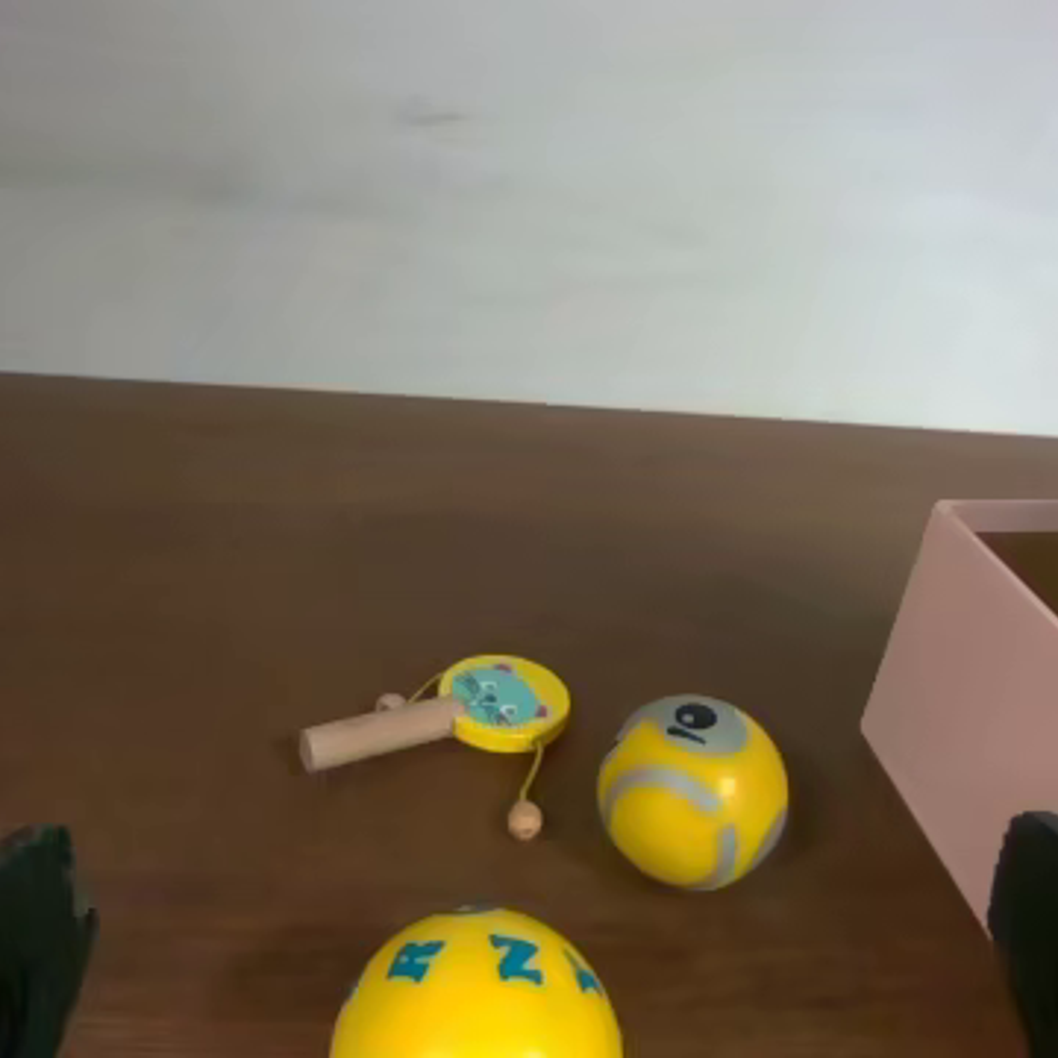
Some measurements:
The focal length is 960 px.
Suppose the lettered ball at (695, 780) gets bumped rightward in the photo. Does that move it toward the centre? No
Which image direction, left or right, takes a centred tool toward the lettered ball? Right
